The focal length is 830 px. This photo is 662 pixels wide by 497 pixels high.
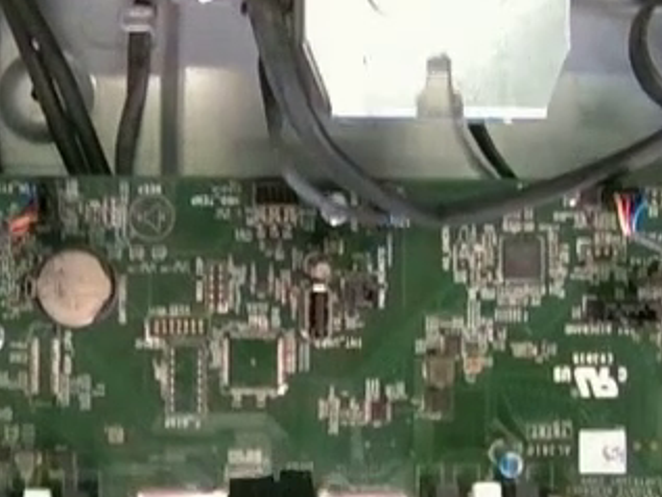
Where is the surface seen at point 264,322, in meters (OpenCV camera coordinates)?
(-0.019, 0.020, 0.230)

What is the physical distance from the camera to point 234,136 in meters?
0.240

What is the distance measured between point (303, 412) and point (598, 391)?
8.1cm

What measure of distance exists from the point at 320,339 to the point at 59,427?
0.075 meters

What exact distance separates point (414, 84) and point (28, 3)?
0.130 metres

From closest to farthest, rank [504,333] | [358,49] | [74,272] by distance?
[358,49], [74,272], [504,333]

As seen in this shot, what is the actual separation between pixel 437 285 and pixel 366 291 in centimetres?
2.0

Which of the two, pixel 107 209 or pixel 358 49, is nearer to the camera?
pixel 358 49

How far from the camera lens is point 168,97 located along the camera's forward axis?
238 millimetres

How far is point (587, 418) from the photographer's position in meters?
0.243

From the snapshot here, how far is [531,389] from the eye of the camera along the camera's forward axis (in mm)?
241

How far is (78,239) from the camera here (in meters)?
0.222

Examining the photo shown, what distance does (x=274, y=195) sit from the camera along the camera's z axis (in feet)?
0.745

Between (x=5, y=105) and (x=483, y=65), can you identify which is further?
(x=5, y=105)

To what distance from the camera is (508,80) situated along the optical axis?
0.151m

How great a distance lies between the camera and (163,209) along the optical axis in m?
0.225

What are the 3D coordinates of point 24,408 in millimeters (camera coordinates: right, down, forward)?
(-84, 44, 223)

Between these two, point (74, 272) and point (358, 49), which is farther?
point (74, 272)

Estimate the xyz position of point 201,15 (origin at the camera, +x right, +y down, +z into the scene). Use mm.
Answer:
(-38, -68, 237)

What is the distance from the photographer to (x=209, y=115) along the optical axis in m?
0.239

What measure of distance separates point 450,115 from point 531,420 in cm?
11.9

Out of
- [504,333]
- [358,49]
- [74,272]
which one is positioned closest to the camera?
[358,49]

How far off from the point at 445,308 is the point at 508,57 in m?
0.099
